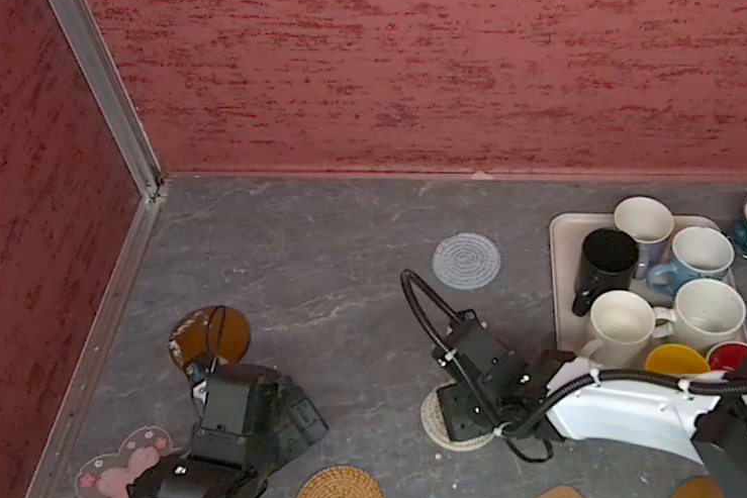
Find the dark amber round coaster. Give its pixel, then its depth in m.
(197, 332), 1.057 m
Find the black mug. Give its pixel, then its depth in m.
(612, 259), 1.050 m
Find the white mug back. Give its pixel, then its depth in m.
(643, 216), 1.096 m
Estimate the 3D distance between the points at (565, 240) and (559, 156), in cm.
16.5
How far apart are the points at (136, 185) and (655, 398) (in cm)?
101.3
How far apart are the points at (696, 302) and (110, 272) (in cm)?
90.8
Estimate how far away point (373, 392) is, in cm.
99.0
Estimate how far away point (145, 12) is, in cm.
103.6
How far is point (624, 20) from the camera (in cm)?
102.4
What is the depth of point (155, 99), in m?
1.160
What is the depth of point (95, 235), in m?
1.120
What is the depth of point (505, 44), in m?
1.055
